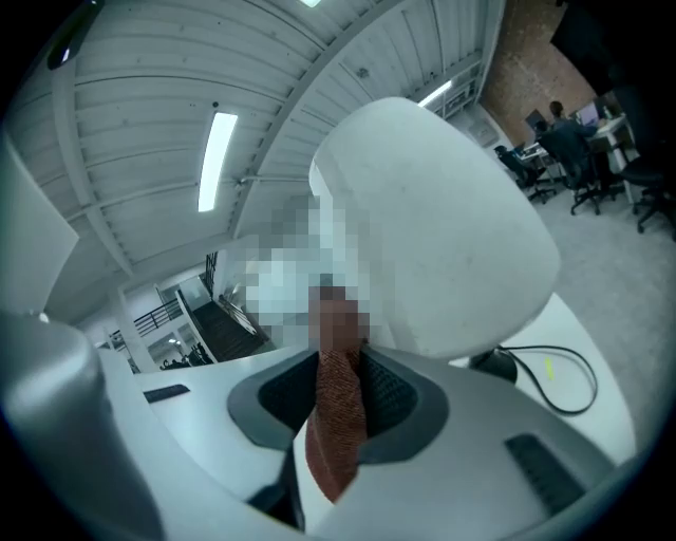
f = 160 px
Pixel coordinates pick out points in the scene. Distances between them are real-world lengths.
Input: Measure how far pixel (212, 168) and pixel (205, 170) are from each other.
Output: about 0.07m
Input: How far is pixel (240, 142) from me, looking through this camera?
Output: about 1.41m
Input: Give an estimate of the distance between pixel (281, 205) and pixel (269, 176).
Output: about 1.04m
Input: What's the distance from my viewpoint to pixel (269, 176)?
Output: about 2.26m
Input: Depth of pixel (281, 205) from the viewer?
Output: about 3.28m
